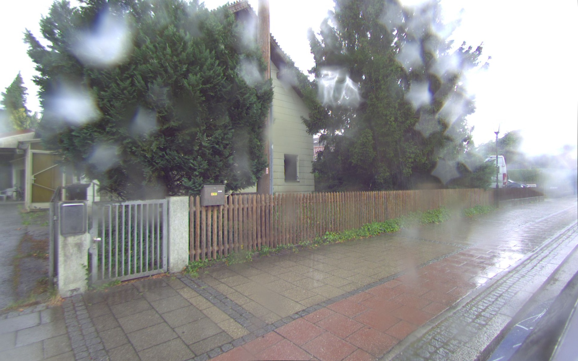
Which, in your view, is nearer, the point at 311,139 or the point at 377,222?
the point at 377,222

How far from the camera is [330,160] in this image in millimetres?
11489

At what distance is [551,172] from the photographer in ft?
85.8

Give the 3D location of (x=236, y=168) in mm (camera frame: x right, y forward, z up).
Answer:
(-921, 5642, 152)

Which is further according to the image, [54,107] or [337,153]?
[337,153]

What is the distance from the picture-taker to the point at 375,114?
9279mm

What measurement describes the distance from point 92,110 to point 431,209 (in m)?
9.62

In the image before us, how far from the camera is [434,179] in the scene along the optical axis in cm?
1247

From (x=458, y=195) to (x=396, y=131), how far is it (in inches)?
184

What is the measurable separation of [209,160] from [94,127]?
1.67 meters

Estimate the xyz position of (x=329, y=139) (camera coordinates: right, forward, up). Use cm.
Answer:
(181, 1225, 149)

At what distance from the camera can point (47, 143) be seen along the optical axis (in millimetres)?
5267

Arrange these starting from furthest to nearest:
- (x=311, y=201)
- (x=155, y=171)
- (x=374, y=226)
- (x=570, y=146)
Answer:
(x=570, y=146), (x=374, y=226), (x=311, y=201), (x=155, y=171)

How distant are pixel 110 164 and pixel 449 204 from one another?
10.9 metres

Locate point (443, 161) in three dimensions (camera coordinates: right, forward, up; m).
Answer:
(6.28, 11.82, 0.58)

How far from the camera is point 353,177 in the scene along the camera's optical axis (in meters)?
13.0

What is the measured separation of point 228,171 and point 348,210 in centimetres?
454

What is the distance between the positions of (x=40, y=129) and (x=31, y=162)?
683 cm

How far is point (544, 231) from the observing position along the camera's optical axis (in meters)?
7.88

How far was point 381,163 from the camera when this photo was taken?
942 centimetres

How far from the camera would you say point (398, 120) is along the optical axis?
359 inches

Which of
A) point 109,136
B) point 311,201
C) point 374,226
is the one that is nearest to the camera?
point 109,136

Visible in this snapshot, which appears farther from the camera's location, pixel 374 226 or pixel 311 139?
pixel 311 139
